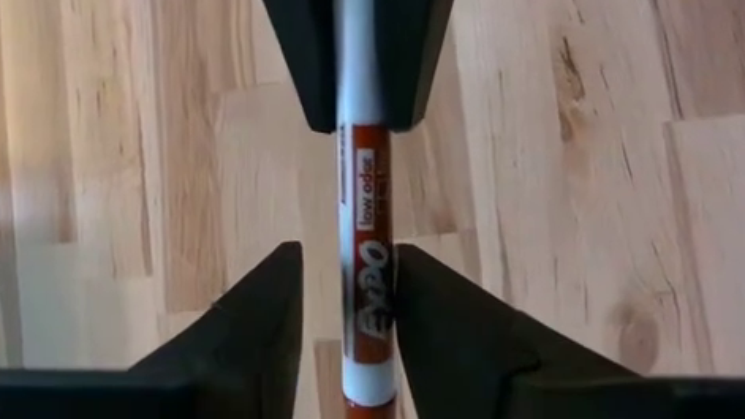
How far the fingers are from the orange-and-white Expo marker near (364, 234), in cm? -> 1.9 centimeters.
